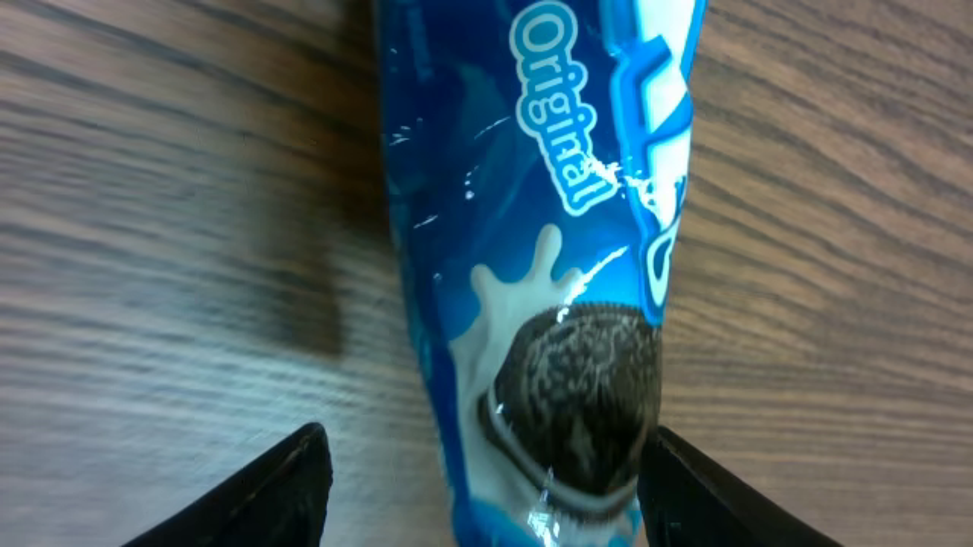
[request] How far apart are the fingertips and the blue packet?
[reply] 6 centimeters.
